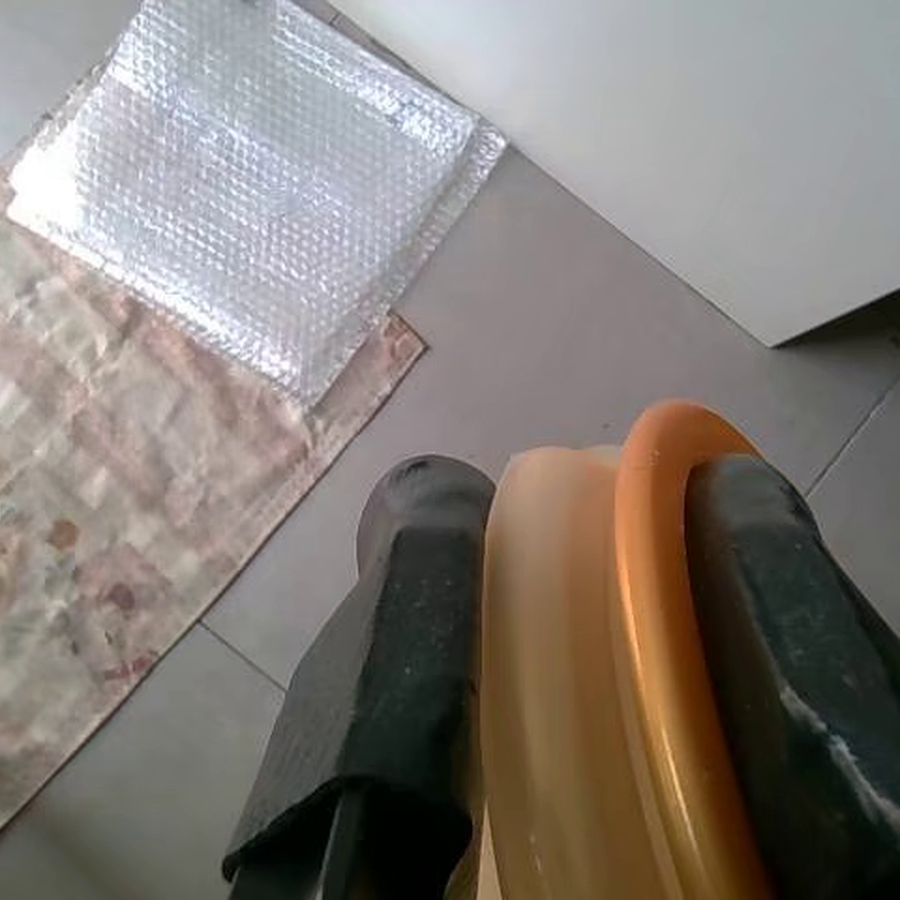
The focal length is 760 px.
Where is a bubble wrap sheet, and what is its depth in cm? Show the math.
Position in the image: (252, 169)
Opposite edges: (103, 75), (412, 276)
Span in the image = √((412 - 103)² + (276 - 75)²) = 369 px
Actual span ≈ 31.2 cm
Depth = focal length · actual span / span in the image = 760 · 31.2 / 369 = 64.3 cm
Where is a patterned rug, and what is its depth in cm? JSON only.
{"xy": [115, 467], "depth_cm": 64.1}
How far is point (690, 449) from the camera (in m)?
0.092
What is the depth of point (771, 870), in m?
0.061
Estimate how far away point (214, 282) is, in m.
0.632
